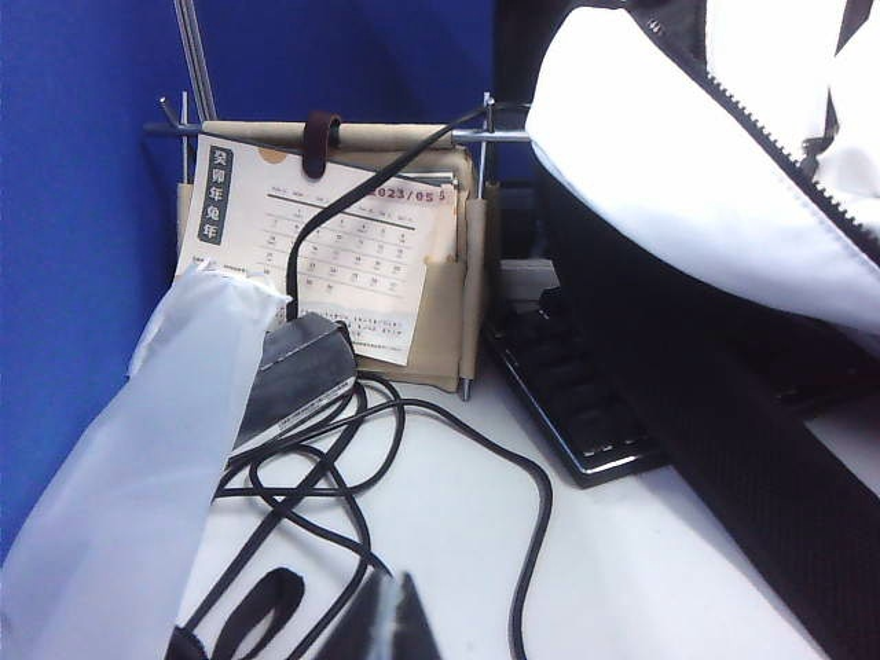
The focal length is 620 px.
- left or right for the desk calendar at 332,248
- left
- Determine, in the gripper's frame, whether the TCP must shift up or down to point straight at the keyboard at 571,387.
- down
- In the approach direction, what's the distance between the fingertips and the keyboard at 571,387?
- 23.2 cm
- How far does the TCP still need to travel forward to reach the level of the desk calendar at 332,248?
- 30.9 cm
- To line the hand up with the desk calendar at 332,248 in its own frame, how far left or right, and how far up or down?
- left by 7.0 cm and down by 6.7 cm
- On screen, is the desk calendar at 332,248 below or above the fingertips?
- above
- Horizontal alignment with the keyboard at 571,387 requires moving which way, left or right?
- right
